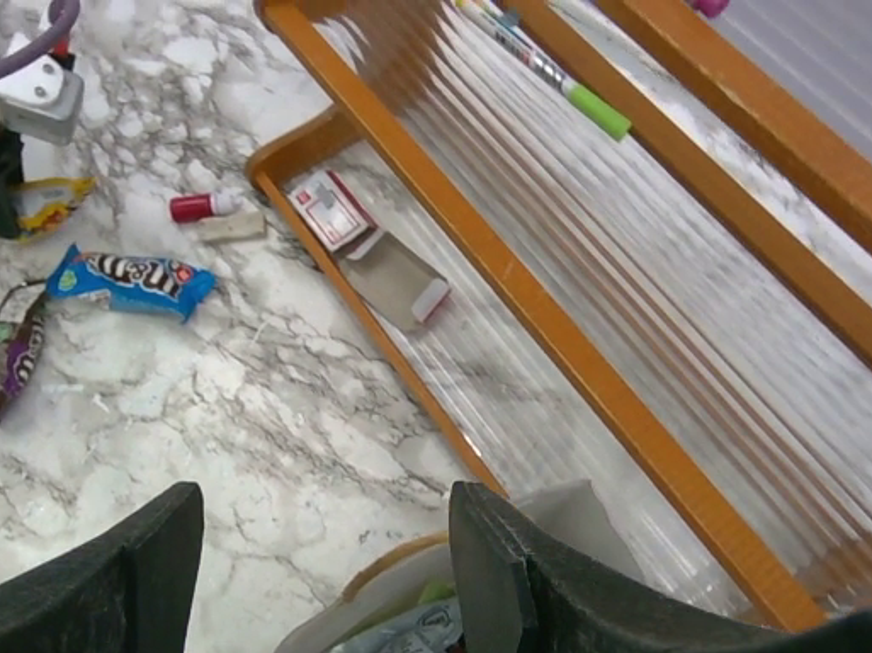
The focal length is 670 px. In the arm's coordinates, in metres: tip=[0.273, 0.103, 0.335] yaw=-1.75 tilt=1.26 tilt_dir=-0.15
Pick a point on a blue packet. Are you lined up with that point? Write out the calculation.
Blue packet: pixel (147, 284)
Going straight down, the gripper lands at: (374, 614)
Gap right in the picture ≈ -0.164 m
Gap up in the picture ≈ 0.234 m
Picture right, in the arm's axes = (cos(yaw), sin(yaw)) = (cos(-1.75), sin(-1.75)) = (-0.178, -0.984)
Picture up, in the arm's axes = (-sin(yaw), cos(yaw)) = (0.984, -0.178)
Move = gap right * picture right + gap up * picture up = -0.164 * (-0.178, -0.984) + 0.234 * (0.984, -0.178) = (0.259, 0.120) m
New position = tip + move = (0.273, 0.103) + (0.259, 0.120) = (0.532, 0.223) m
Length of the move = sqrt(0.259^2 + 0.120^2) = 0.285 m
Lined up (within 0.02 m)? 0.285 >= 0.02, so no
